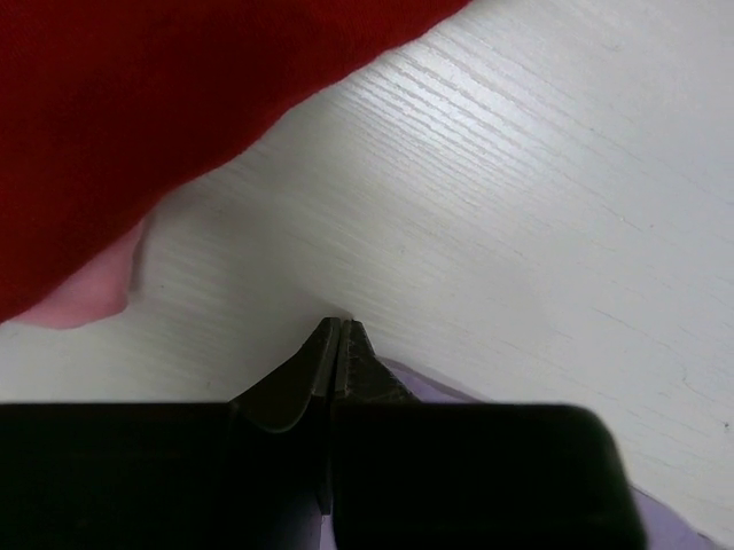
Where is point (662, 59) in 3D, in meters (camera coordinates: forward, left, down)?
(0.133, -0.090, -0.066)

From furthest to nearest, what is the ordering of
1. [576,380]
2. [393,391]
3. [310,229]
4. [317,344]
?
[576,380], [310,229], [317,344], [393,391]

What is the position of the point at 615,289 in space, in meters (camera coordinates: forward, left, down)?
(0.157, -0.090, 0.003)

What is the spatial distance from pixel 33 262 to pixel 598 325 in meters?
0.173

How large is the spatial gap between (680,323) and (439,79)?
125 millimetres

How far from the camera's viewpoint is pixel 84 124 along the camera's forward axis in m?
0.083

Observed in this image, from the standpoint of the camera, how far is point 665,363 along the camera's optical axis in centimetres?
16.9

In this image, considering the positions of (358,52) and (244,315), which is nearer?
(358,52)

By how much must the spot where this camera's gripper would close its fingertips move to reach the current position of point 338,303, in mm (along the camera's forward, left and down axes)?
(1, 1, -9)

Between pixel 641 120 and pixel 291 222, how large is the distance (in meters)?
0.113

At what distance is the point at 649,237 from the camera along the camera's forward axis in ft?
0.497

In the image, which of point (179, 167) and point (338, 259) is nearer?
point (179, 167)

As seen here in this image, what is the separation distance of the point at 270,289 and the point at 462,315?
0.217 ft

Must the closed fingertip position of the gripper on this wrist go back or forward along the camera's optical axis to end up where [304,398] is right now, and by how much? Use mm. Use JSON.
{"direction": "back", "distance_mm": 67}

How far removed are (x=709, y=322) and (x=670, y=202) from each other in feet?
0.171

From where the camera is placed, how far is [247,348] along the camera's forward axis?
15.3 centimetres

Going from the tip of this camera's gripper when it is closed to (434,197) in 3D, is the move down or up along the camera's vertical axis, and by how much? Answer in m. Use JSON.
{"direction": "up", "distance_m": 0.042}

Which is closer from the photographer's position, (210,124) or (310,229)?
(210,124)

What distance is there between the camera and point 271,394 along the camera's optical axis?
0.275 ft

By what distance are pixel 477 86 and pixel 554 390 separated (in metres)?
0.113

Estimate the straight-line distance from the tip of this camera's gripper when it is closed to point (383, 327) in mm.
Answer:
15

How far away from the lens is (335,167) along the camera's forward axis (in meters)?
0.136

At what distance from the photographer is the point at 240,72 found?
3.42 inches

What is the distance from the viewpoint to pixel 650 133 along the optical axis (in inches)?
5.50

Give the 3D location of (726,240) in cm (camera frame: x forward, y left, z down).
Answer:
(15.4, -12.7, -1.4)

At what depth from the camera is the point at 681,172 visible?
14.5 centimetres

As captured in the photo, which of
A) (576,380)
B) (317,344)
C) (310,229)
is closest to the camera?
(317,344)
